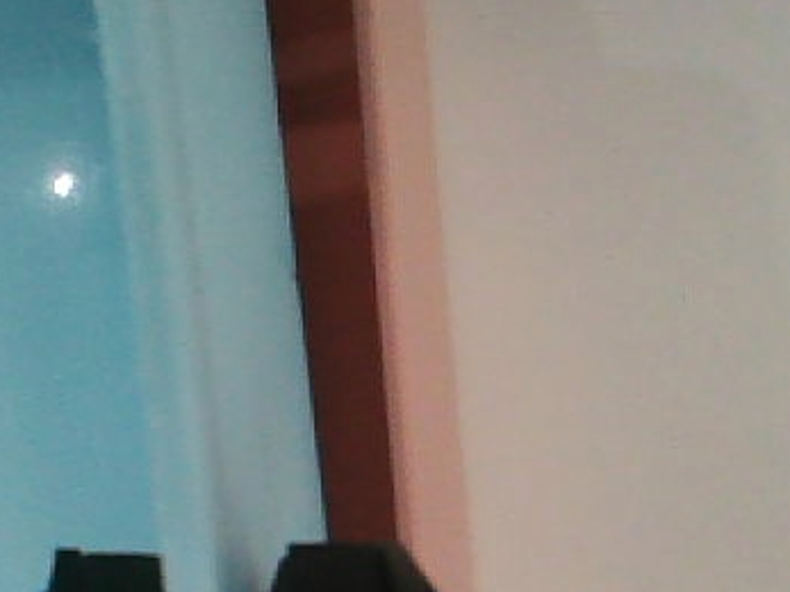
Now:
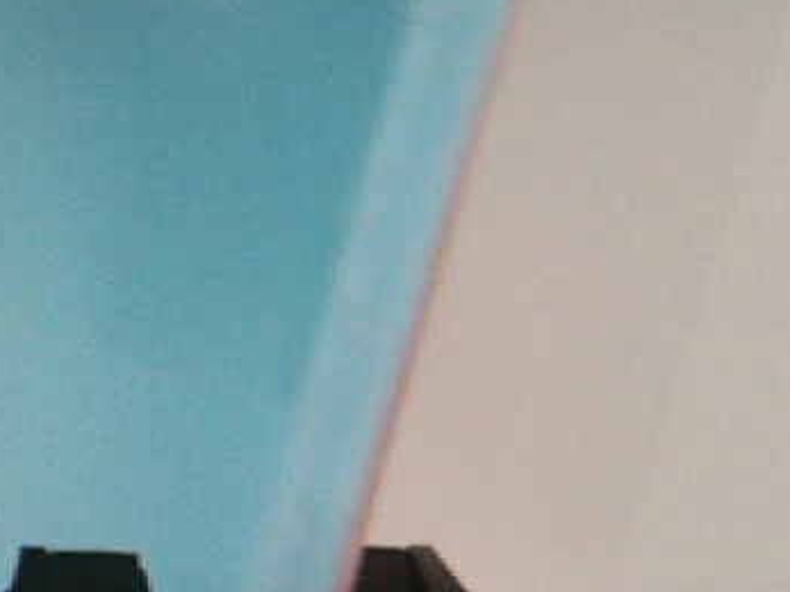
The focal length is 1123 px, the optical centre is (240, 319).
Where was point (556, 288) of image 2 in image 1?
[584, 430]
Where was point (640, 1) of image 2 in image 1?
[570, 228]
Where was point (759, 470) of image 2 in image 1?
[778, 520]
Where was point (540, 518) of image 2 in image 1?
out of view
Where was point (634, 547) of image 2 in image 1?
out of view
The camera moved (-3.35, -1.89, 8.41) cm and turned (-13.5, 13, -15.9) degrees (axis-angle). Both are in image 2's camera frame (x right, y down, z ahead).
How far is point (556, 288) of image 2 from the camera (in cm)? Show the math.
Same point in image 1: (584, 430)
Lens distortion: small
With the camera's turn undone = (584, 430) rotated by (13.5, -13, 15.9) degrees = (315, 219)
Parallax in x = 315 − 556 = -241 px
Pixels from centre = 315 − 240 = 75 px
Depth = (focal length × move right − pixels from centre × move ahead) ÷ parallax = (1123 × (-3.35) − 75 × 8.41) ÷ (-241) = (-3762.05 − 630.75) ÷ (-241) = -4392.8 ÷ (-241) = 18.2 cm
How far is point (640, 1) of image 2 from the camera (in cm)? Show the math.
Same point in image 1: (570, 228)
Lens distortion: small
With the camera's turn undone = (570, 228) rotated by (13.5, -13, 15.9) degrees = (364, 24)
Parallax in x = 364 − 640 = -276 px
Pixels from centre = 364 − 240 = 124 px
Depth = (focal length × move right − pixels from centre × move ahead) ÷ parallax = (1123 × (-3.35) − 124 × 8.41) ÷ (-276) = (-3762.05 − 1042.84) ÷ (-276) = -4804.89 ÷ (-276) = 17.4 cm
